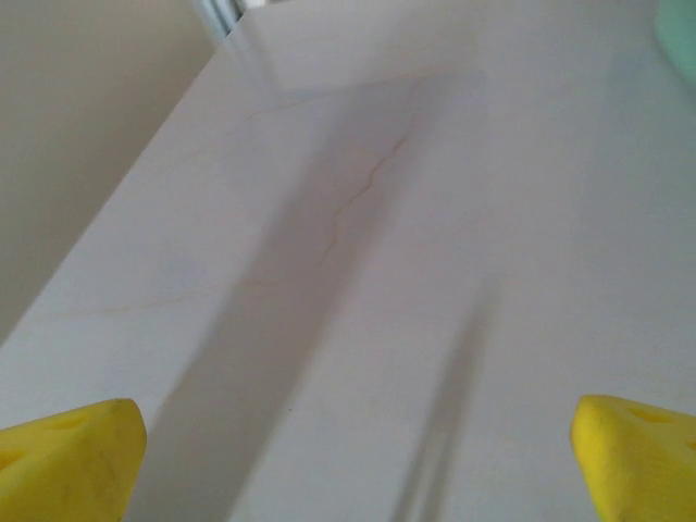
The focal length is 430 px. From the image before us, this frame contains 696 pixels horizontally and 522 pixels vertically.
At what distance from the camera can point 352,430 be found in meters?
0.159

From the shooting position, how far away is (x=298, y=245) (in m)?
0.224

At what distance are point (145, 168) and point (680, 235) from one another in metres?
0.324

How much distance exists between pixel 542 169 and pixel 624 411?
0.154 m

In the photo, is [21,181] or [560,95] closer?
[560,95]

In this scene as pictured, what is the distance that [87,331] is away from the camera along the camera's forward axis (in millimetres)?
229

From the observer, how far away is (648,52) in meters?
0.239

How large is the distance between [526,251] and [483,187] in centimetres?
4.4

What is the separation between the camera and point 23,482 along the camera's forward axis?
6.3 cm

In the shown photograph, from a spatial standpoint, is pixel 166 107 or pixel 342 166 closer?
pixel 342 166

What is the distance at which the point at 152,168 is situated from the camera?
31.1 centimetres

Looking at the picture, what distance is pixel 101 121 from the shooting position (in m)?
0.345

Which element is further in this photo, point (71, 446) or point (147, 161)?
point (147, 161)

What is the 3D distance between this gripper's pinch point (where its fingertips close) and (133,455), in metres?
0.049

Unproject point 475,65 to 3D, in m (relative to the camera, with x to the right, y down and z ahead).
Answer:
(0.083, -0.126, 0.277)

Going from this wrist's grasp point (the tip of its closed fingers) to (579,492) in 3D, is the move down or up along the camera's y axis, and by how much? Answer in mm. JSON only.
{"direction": "down", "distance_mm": 37}

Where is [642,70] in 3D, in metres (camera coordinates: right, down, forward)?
(0.161, -0.103, 0.232)

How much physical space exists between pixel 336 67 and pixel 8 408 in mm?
296

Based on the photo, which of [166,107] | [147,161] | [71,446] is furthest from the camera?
[166,107]

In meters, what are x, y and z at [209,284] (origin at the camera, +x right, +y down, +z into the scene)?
(-0.074, 0.014, 0.225)

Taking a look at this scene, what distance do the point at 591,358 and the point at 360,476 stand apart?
92 millimetres

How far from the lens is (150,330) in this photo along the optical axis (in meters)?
0.217

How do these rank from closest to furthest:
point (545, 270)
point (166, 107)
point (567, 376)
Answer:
point (567, 376) → point (545, 270) → point (166, 107)

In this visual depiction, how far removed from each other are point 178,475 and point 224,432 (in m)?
0.023

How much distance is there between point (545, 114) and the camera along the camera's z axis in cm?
23.2

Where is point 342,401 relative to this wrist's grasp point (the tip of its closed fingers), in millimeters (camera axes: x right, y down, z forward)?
(-4, 21, 73)

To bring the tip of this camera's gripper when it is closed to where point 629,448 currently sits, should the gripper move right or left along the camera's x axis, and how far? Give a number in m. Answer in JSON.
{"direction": "right", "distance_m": 0.048}
